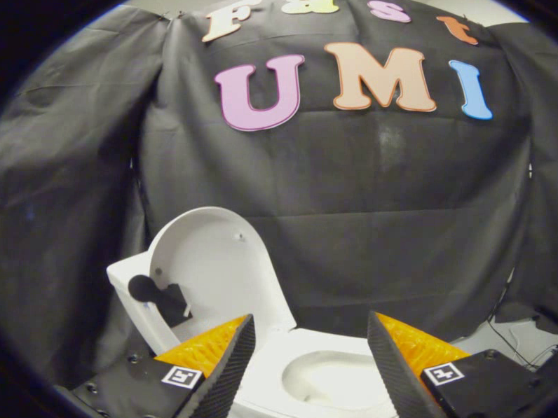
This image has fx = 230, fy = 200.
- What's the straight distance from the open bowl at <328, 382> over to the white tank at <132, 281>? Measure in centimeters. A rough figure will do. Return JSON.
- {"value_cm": 49}
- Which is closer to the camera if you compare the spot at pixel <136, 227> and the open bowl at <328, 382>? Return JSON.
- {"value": "open bowl at <328, 382>"}
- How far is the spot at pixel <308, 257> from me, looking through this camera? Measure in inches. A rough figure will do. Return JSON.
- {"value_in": 29}
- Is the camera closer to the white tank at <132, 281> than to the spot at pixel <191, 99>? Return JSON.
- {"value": true}
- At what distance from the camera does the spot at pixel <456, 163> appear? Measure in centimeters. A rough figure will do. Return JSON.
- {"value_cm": 60}
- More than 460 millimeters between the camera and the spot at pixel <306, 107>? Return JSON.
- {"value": true}
